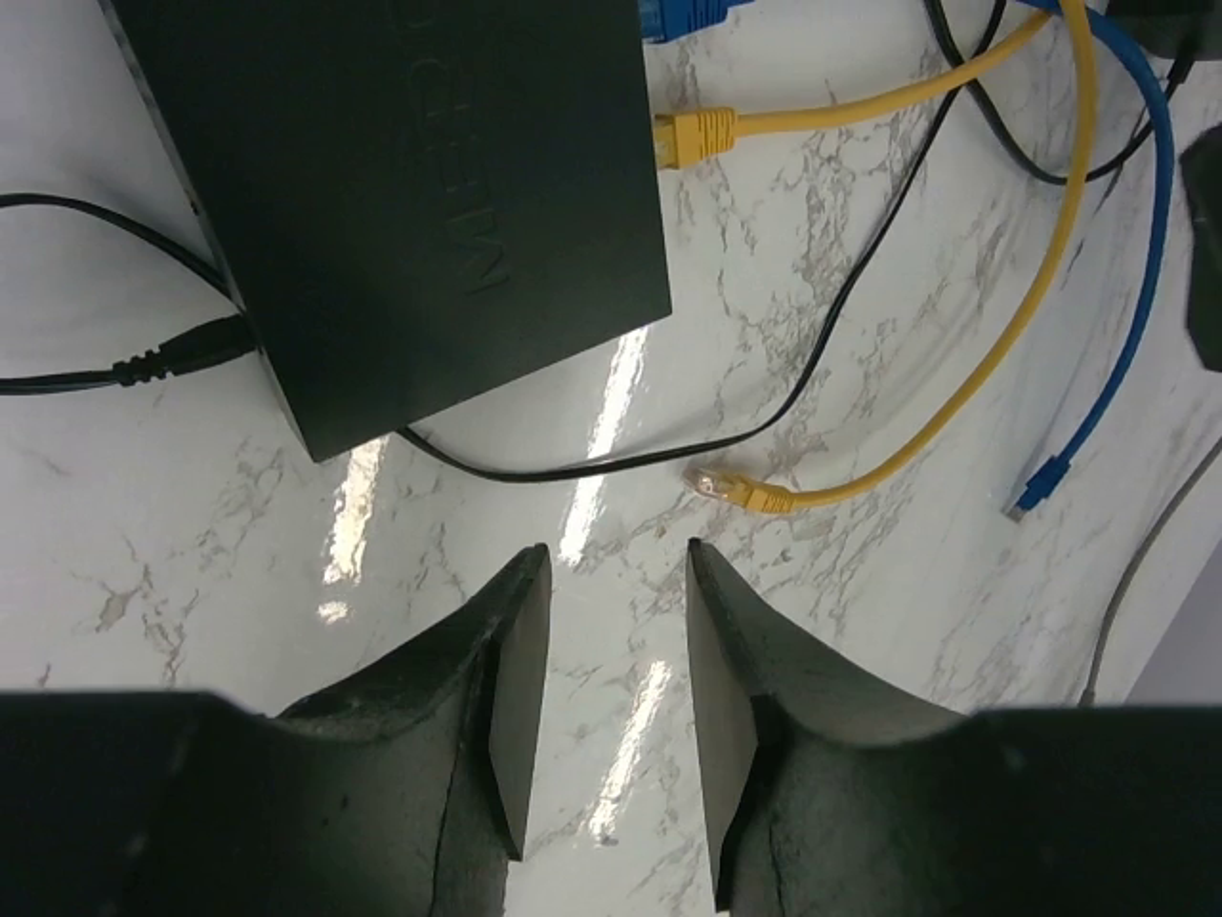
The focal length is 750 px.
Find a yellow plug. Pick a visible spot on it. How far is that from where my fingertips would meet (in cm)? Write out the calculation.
Where the fingertips would meet: at (613, 555), depth ≈ 14.9 cm
Yellow plug: at (690, 138), depth ≈ 19.4 cm
Forward = object depth − fingertip depth = 19.4 − 14.9 = 4.5 cm
Right of the fingertips ≈ 1.9 cm
Down from the fingertips ≈ -10.3 cm
Total distance = √(forward² + right² + down²) = √(4.5² + 1.9² + (-10.3)²) = 11.4 cm
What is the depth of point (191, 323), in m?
0.164
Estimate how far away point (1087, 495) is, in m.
0.485
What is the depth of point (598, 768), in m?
0.315
